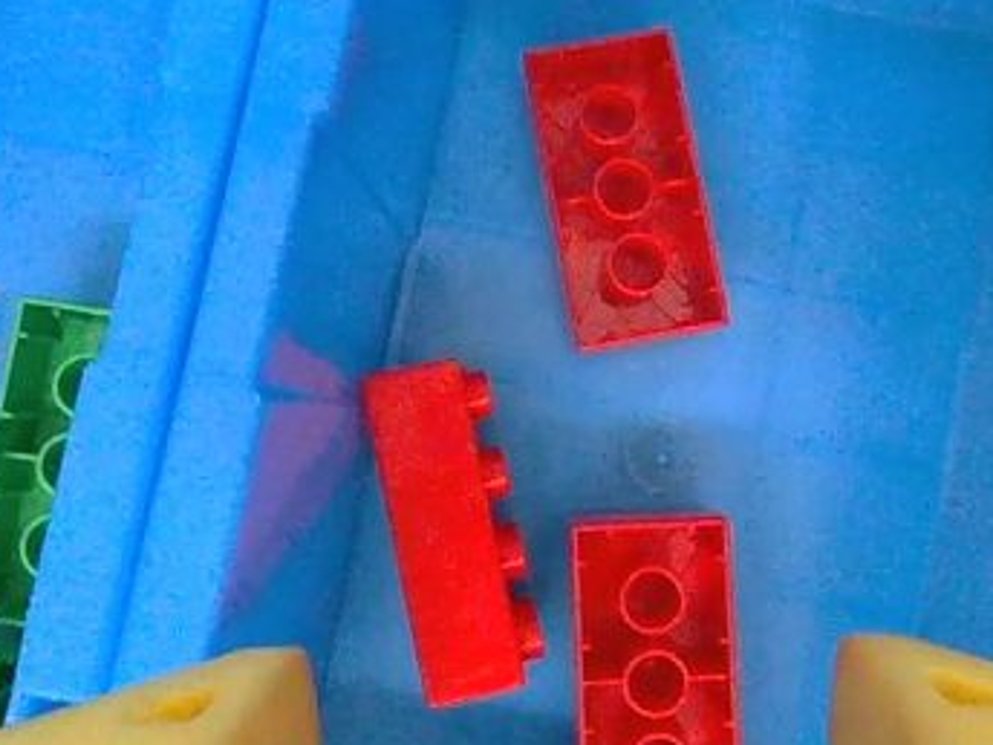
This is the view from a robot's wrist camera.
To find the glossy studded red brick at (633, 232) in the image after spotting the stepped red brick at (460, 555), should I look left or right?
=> right
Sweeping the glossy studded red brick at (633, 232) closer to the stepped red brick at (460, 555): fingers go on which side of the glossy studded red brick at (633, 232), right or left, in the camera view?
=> right
